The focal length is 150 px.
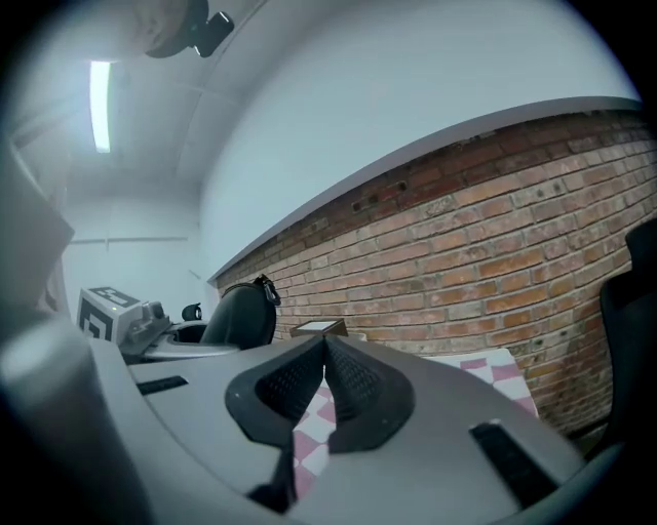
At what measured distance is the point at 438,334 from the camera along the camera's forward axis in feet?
1.449

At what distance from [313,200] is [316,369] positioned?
0.594 m

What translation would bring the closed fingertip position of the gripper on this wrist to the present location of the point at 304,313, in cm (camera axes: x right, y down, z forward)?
(-13.5, 24.0, 73.5)

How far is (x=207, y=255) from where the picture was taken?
5.558 feet

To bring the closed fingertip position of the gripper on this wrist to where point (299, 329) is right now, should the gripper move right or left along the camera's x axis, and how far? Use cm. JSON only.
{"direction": "left", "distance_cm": 11.1}

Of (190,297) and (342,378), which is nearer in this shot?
(342,378)

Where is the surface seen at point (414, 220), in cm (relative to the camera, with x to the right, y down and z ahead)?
(28.9, -13.8, 48.4)

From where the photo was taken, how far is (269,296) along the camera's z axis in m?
0.157

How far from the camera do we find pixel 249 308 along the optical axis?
0.143 m

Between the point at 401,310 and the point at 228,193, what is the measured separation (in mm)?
1489

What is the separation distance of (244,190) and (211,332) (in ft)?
3.488

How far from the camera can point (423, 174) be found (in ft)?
1.463

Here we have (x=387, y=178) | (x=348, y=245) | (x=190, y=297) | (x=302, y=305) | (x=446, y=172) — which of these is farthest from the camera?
(x=190, y=297)

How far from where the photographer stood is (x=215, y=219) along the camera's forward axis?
55.77 inches

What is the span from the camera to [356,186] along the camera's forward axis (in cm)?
55.2

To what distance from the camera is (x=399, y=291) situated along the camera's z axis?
0.527 meters

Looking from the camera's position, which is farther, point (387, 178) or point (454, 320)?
point (387, 178)

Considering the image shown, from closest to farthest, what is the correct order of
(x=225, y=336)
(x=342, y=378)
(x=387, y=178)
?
(x=342, y=378) → (x=225, y=336) → (x=387, y=178)

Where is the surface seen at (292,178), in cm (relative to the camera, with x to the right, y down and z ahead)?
(-16.6, -36.3, 62.9)

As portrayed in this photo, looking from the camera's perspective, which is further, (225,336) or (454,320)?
(454,320)

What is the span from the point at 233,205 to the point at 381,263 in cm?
114.3

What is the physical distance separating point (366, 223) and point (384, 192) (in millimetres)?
135

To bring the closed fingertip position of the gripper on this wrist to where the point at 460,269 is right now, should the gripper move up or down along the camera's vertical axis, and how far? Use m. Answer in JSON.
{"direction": "up", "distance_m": 0.028}

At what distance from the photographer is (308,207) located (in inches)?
25.26

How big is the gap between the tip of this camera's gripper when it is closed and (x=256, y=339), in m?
0.076

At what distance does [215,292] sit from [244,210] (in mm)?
1792

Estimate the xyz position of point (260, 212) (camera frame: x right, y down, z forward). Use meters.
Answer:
(-0.386, -0.270, 0.802)
